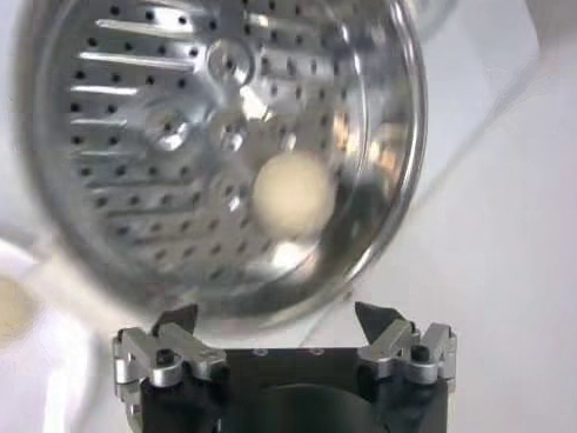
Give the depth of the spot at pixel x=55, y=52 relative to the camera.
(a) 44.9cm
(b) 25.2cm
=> (b) 25.2cm
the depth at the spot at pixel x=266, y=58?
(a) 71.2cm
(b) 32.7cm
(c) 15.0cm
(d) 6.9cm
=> (b) 32.7cm
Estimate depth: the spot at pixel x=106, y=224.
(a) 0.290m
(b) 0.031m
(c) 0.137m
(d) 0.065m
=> (a) 0.290m
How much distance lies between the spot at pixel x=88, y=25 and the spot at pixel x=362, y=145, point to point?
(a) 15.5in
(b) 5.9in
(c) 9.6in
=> (c) 9.6in
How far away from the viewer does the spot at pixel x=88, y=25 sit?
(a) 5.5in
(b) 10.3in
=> (b) 10.3in
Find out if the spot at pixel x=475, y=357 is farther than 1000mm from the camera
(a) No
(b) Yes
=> (a) No
